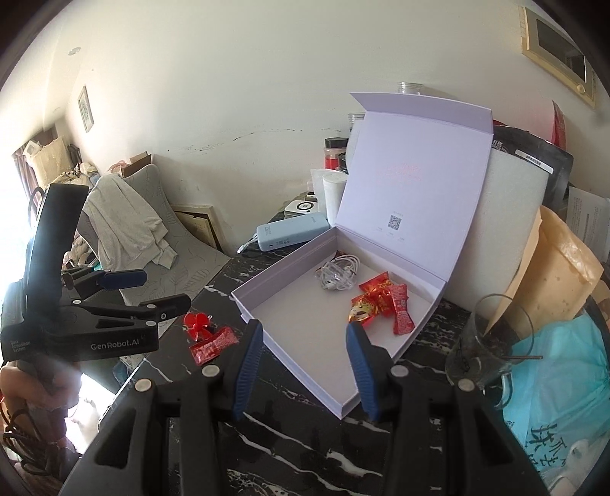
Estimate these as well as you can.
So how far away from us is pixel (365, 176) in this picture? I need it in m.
The z-distance from the camera to pixel (365, 176) is 0.363 m.
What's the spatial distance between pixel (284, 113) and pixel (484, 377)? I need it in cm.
The Euclidean distance from pixel (284, 113) to pixel (484, 377) measures 68.8 cm.
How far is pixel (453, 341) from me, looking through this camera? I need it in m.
Pixel (453, 341) is at a depth of 0.277 m.
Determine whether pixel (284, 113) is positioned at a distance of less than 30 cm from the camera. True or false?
false
